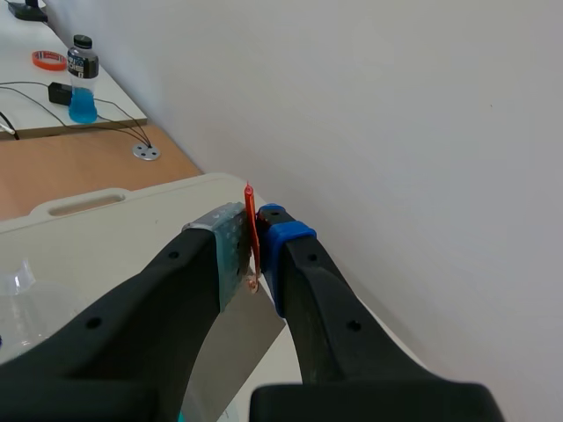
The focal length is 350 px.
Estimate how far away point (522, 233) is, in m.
0.490
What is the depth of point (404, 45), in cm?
52.6
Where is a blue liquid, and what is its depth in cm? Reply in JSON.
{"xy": [83, 112], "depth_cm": 92.9}
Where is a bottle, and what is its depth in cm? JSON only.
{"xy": [83, 59], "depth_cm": 82.4}
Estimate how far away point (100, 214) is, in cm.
48.6
